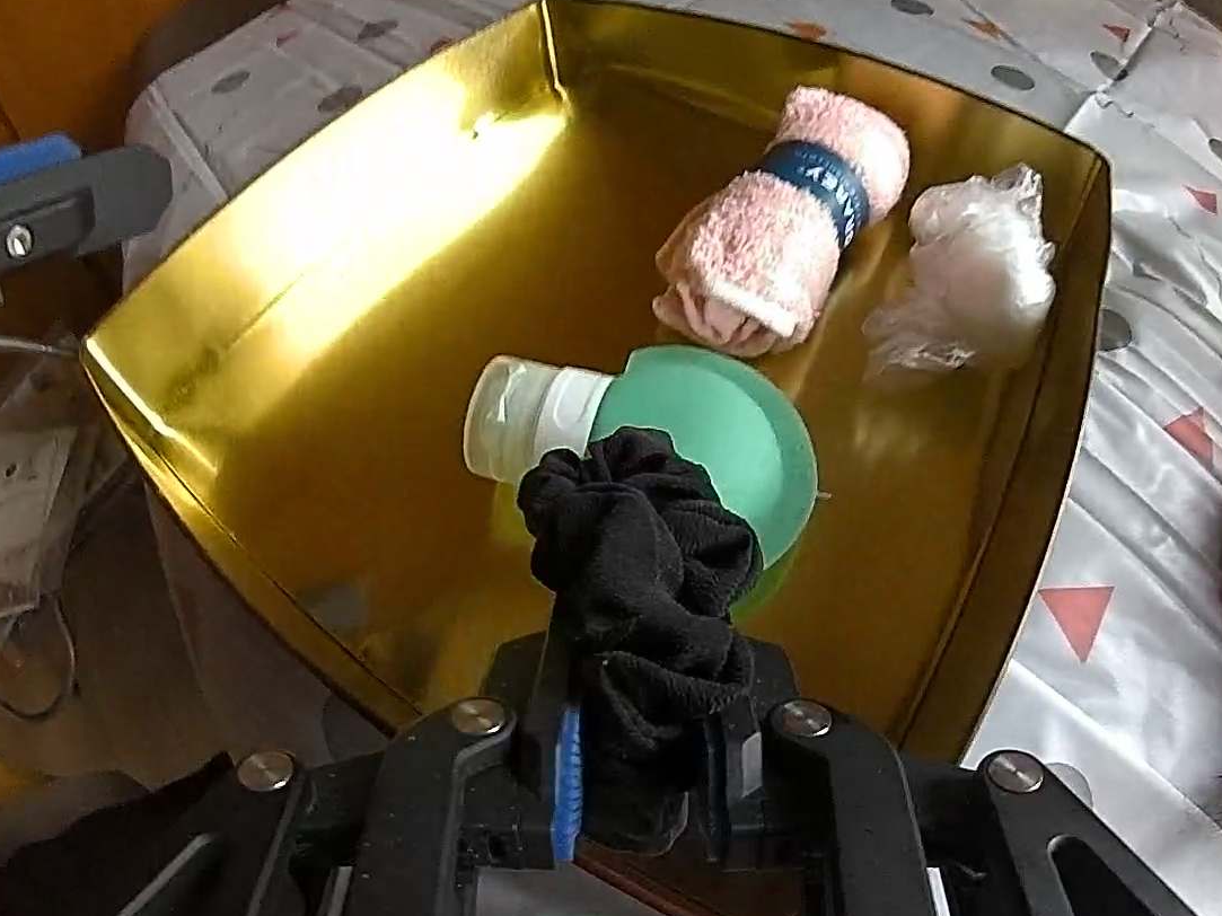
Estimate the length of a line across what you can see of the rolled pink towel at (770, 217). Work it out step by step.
Physical size: about 4.4 cm
Edges: (723, 186), (839, 263)
Apparent size = sqrt((839 - 723)^2 + (263 - 186)^2) = 139 px
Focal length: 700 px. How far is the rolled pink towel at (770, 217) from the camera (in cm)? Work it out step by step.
Depth = focal length * physical size / apparent size = 700 * 4.4 / 139 = 22.2 cm
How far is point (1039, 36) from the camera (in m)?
0.364
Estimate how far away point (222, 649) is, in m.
0.185
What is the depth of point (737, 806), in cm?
6.6
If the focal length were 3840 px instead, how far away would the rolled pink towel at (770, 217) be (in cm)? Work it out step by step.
Depth = focal length * physical size / apparent size = 3840 * 4.4 / 139 = 121.6 cm
